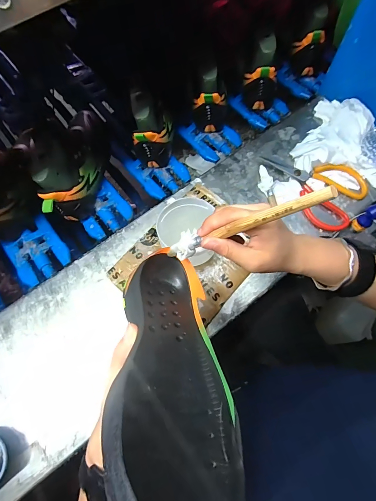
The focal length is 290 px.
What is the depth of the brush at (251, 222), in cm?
26.4
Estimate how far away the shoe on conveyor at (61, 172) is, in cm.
52.6
